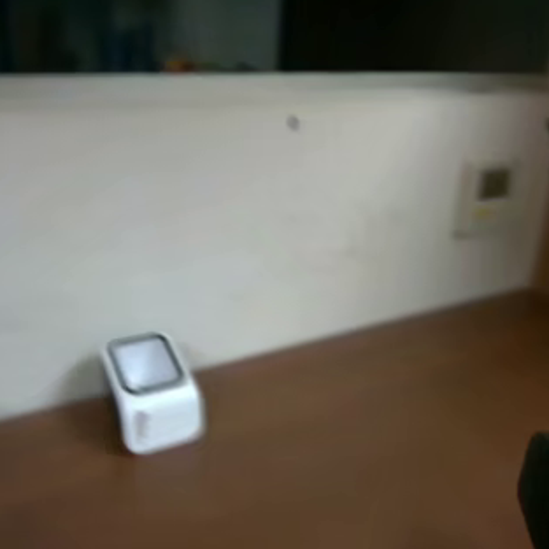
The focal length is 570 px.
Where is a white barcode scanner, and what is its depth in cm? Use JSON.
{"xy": [160, 404], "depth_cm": 61.9}
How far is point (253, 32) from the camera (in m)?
0.700
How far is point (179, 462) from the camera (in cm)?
62.0
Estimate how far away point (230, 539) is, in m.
0.522
